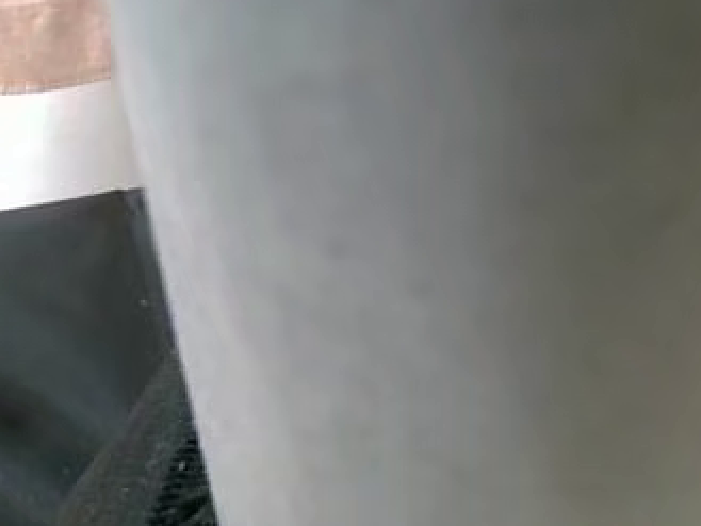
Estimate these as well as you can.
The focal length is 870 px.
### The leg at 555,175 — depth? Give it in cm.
4.5 centimetres

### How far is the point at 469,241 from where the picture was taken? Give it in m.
0.047 metres

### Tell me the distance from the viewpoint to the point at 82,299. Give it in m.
0.316 metres

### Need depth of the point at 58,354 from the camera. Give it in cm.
29.4 centimetres

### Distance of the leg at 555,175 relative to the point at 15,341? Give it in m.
0.285 metres

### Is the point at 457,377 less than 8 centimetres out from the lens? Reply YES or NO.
YES

